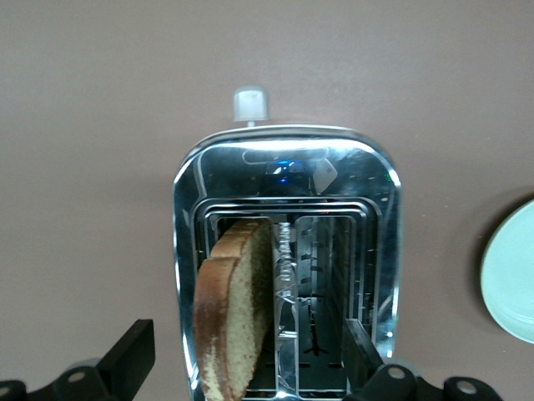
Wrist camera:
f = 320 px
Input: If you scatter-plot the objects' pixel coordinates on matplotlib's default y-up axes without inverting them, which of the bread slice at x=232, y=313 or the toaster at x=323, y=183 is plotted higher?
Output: The bread slice.
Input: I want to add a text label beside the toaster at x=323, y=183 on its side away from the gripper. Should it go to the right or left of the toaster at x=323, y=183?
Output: Right.
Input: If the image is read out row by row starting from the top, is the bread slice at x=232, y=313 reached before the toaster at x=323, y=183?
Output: No.
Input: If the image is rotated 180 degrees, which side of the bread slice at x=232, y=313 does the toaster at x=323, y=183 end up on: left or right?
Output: Left.
